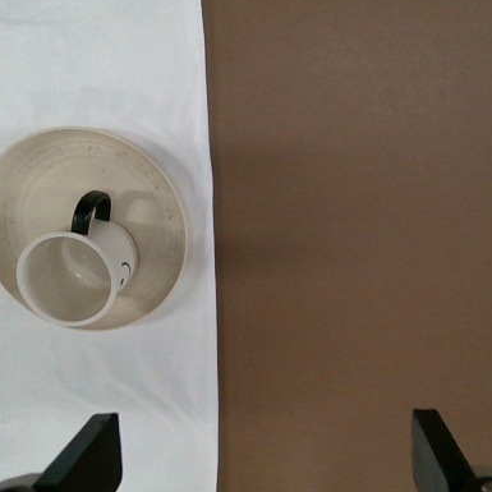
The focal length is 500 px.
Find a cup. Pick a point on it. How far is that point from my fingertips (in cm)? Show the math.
Where the fingertips would meet: pixel (267, 419), depth ≈ 16.4 cm
Cup: pixel (73, 272), depth ≈ 56.4 cm
Forward = object depth - fingertip depth = 56.4 - 16.4 = 40.0 cm
Right of the fingertips ≈ -24.8 cm
Down from the fingertips ≈ -2.2 cm
Total distance = √(forward² + right² + down²) = √(40.0² + (-24.8)² + (-2.2)²) = 47.1 cm
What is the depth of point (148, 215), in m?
0.545
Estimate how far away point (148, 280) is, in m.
0.559
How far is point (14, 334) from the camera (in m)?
0.587
